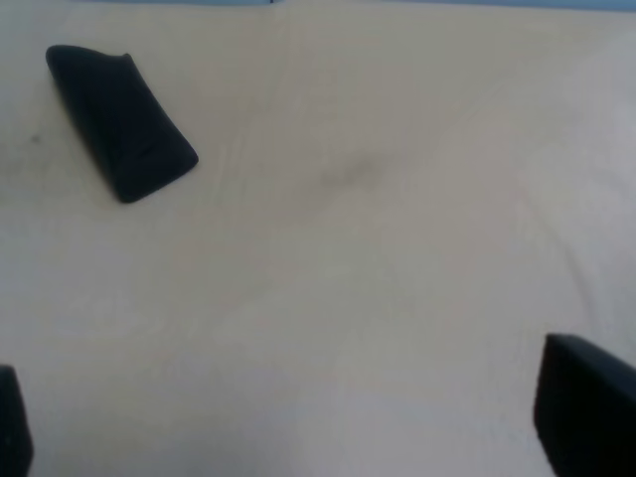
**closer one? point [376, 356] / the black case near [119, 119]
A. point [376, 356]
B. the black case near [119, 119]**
A. point [376, 356]

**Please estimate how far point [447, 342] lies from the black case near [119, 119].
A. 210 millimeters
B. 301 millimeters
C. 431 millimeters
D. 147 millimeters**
B. 301 millimeters

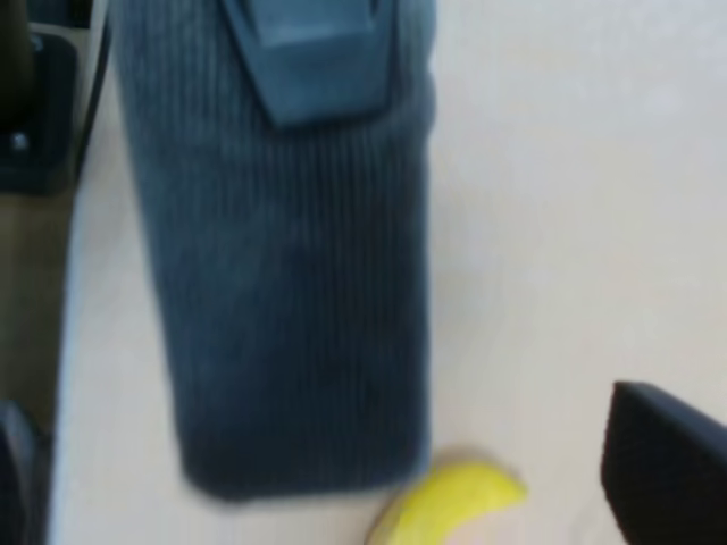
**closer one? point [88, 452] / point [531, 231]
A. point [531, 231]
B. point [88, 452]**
B. point [88, 452]

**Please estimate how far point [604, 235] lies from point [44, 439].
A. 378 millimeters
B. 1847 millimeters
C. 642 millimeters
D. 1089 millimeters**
A. 378 millimeters

